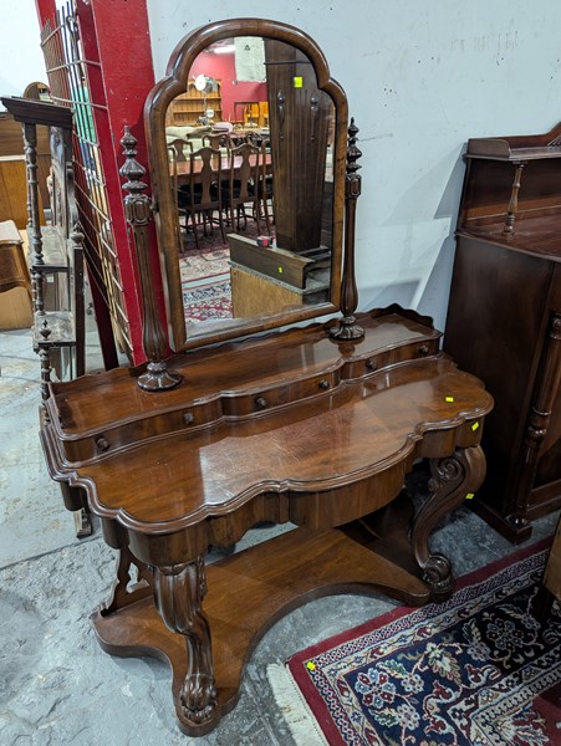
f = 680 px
**Question:** Please check if the mirror glass at (x=249, y=180)'s width goes beyond 0.26 m.
**Answer:** Yes.

**Question:** check: width of the mahogany dressing table at (x=265, y=422) < 0.4 m?
**Answer:** No.

**Question:** Between the mirror glass at (x=249, y=180) and the mahogany dressing table at (x=265, y=422), what's the distance? (Unit: metres) Digits only.
**Answer:** 0.63

**Question:** Out of the mirror glass at (x=249, y=180) and the mahogany dressing table at (x=265, y=422), which has the greater longest dimension?
**Answer:** mahogany dressing table

**Question:** How far away from the viewer does the mahogany dressing table at (x=265, y=422) sit? (Unit: metres) Digits only.
**Answer:** 1.68

**Question:** What's the span of the wooden spindle at (x=147, y=289) along its longest direction? (Unit: metres) Digits only.
**Answer:** 0.63

**Question:** What's the camera depth reading for the wooden spindle at (x=147, y=289)? (Unit: metres) Digits only.
**Answer:** 1.60

**Question:** Please, the length of the arched mirror frame at (x=164, y=190)? (Unit: metres) Digits only.
**Answer:** 0.74

